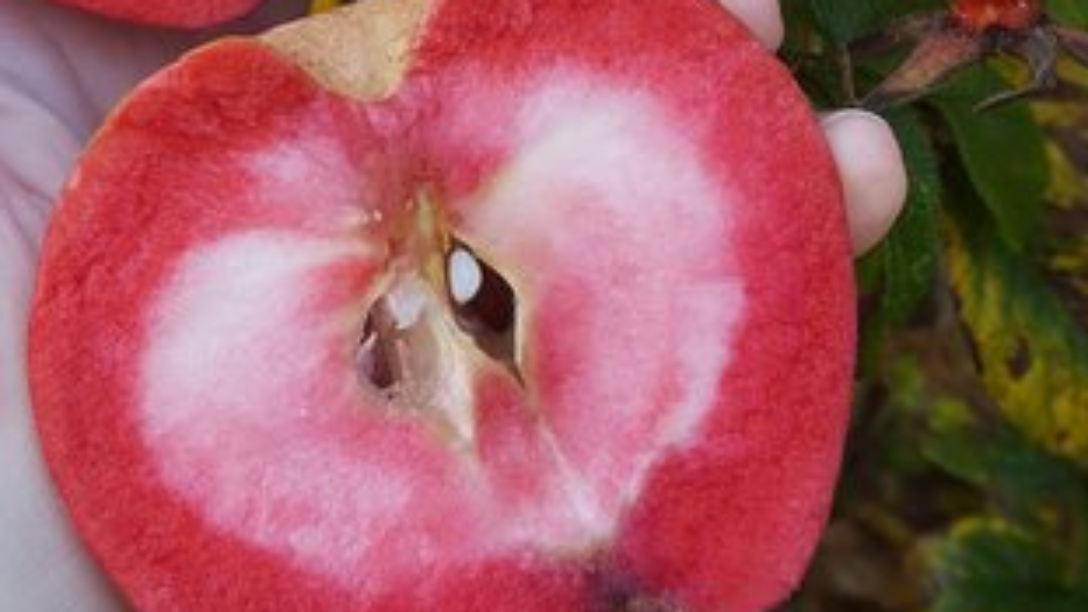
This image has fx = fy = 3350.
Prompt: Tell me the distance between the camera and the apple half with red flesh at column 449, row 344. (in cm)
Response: That's 30.7 centimetres.

